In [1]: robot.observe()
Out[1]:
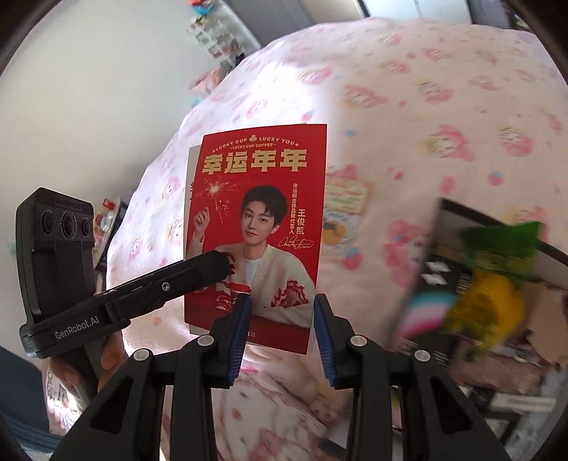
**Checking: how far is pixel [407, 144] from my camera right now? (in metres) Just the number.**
0.291

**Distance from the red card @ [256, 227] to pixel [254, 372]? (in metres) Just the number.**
0.256

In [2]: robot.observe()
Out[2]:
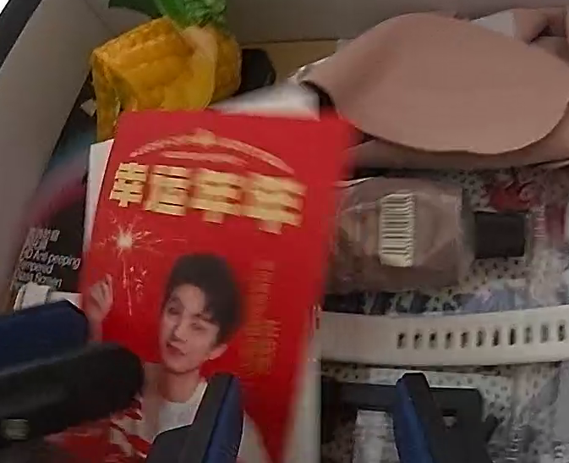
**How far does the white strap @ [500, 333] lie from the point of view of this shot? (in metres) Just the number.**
0.143

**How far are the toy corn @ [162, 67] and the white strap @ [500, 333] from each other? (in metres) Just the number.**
0.145

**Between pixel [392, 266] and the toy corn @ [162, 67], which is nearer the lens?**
pixel [392, 266]

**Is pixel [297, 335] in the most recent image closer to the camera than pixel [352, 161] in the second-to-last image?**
yes

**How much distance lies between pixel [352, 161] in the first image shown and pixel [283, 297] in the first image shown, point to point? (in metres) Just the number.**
0.286

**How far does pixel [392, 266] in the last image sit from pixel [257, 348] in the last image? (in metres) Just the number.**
0.046

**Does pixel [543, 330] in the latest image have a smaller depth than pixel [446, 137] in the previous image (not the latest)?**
yes

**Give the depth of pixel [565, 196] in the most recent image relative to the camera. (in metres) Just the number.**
0.150

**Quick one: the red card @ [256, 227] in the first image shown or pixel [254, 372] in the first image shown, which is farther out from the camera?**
pixel [254, 372] in the first image shown

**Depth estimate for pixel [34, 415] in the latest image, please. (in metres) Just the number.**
0.104

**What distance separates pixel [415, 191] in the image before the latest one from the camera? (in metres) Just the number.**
0.267

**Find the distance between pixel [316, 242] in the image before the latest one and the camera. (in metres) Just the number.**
0.120

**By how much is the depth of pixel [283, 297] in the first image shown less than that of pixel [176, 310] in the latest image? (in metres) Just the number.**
0.025

